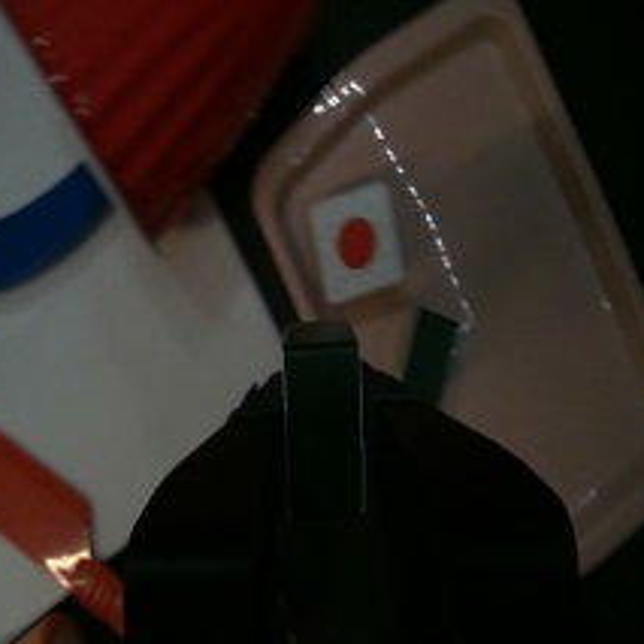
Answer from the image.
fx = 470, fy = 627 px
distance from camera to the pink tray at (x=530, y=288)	24.7 cm
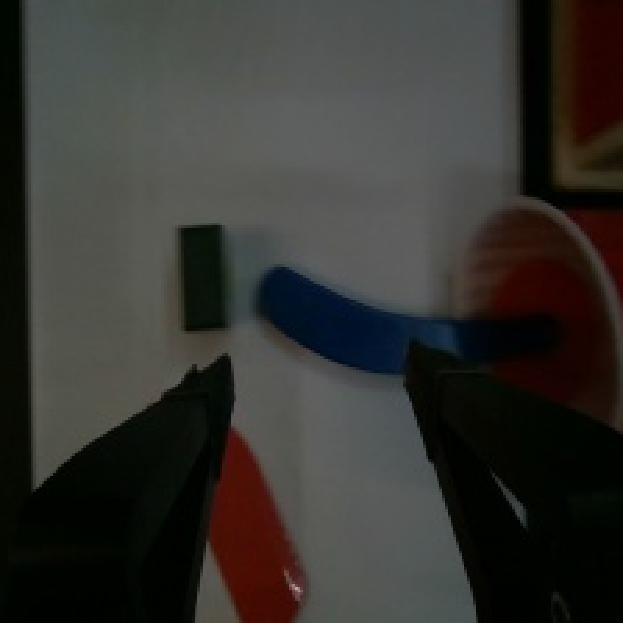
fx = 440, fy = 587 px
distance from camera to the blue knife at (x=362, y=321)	23.0 cm
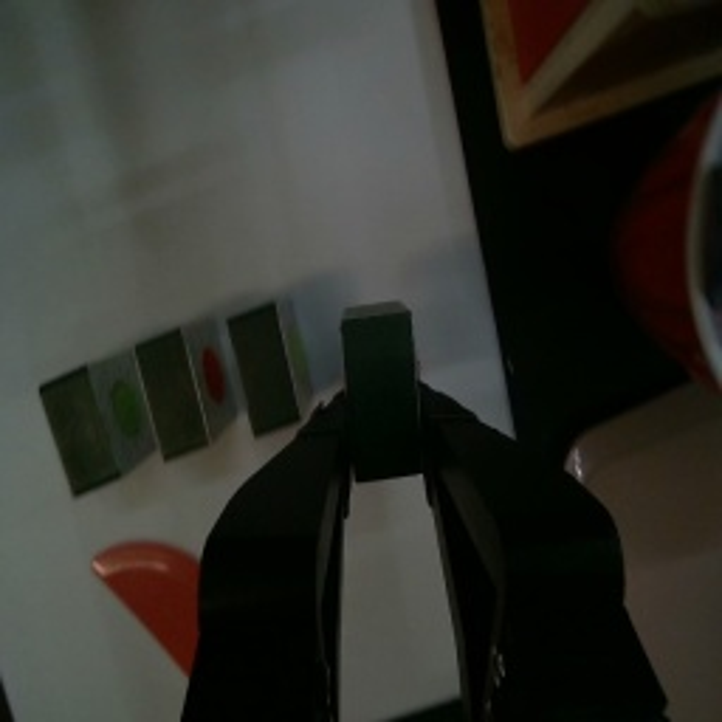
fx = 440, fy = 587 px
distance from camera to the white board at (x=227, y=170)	19.4 cm
